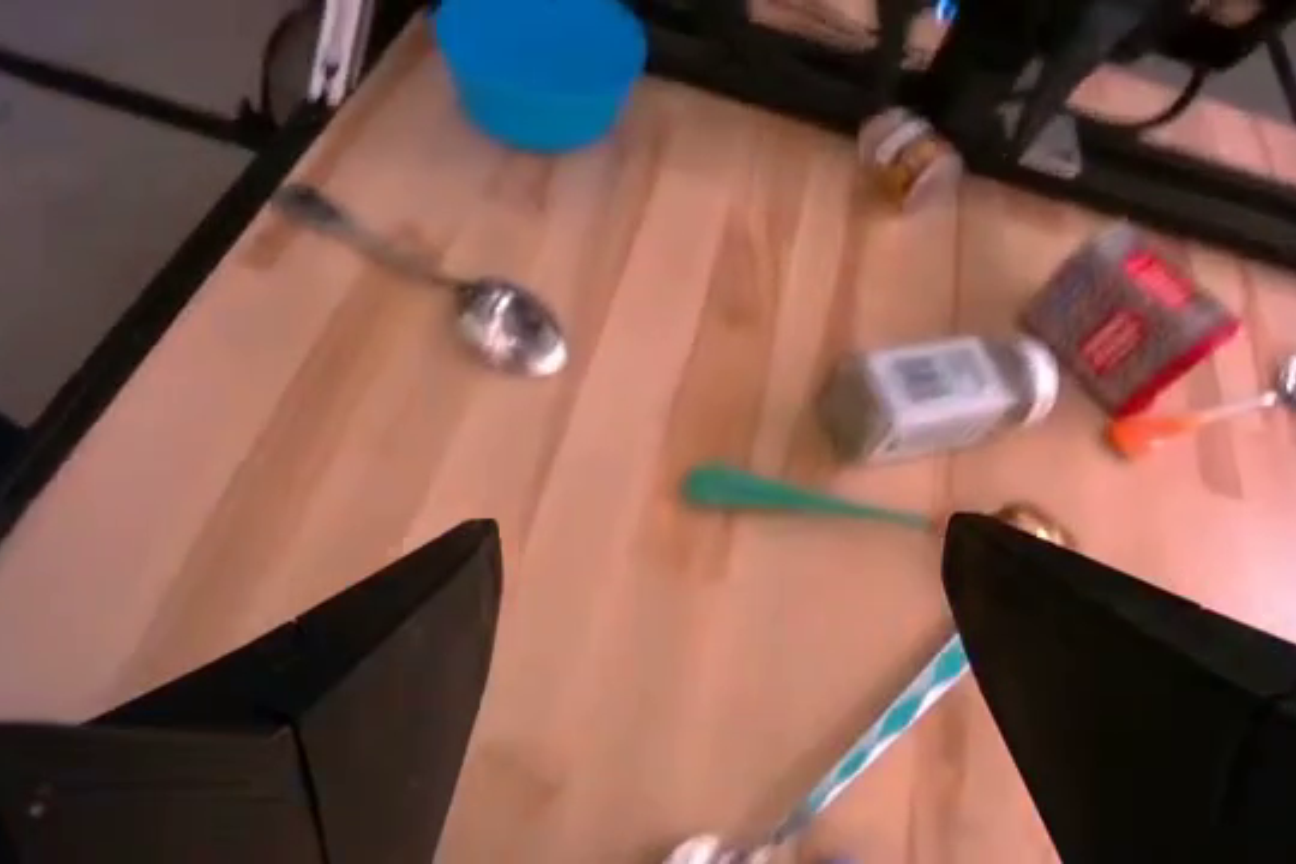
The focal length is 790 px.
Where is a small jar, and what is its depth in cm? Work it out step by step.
Position in the image: (908, 157)
Endpoints: (868, 120), (936, 188)
Size in pixels = sqrt((936 - 868)^2 + (188 - 120)^2) = 96 px
Physical size: about 5.9 cm
Distance = focal length * physical size / size in pixels = 790 * 5.9 / 96 = 48.6 cm
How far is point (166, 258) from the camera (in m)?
0.382
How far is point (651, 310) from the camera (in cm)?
41.0
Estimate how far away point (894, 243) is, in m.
0.470
